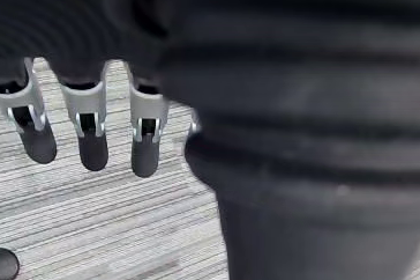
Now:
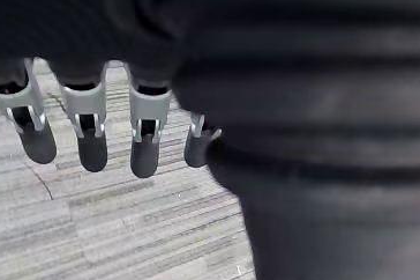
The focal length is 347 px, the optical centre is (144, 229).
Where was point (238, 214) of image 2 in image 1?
hidden
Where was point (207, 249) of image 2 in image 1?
hidden
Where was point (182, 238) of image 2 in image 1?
hidden
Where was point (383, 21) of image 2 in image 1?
on the gripper
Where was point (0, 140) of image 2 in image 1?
[120, 85]
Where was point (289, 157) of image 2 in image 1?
on the gripper
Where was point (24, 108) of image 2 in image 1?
on the gripper
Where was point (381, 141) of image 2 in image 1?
on the gripper
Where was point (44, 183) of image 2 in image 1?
hidden
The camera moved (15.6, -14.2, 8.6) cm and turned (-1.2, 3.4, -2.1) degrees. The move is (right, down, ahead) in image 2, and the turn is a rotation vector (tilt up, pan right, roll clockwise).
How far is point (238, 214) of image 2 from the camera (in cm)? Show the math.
Match in image 1: hidden, so can't triangulate
Depth by eye ≈ 74.5 cm
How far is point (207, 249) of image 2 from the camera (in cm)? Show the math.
Match in image 1: hidden, so can't triangulate
Depth by eye ≈ 70.7 cm
